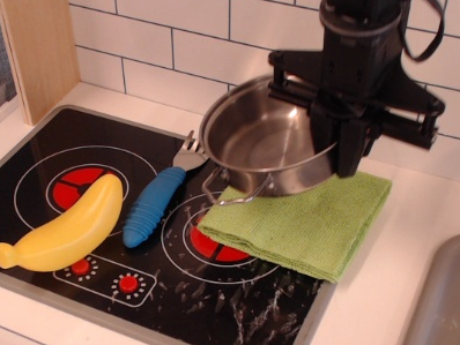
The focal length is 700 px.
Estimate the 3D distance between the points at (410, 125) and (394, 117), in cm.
1.0
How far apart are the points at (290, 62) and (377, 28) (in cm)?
6.8
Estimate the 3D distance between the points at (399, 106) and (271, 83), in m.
0.081
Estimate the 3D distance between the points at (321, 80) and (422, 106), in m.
0.056
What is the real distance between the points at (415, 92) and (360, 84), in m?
0.031
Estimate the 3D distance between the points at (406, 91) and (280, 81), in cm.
7.6
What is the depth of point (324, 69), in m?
0.378
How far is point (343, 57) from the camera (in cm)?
36.4
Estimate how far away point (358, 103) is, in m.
0.400
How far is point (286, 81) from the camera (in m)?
0.416
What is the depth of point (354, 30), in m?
0.340
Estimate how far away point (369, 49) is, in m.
0.351
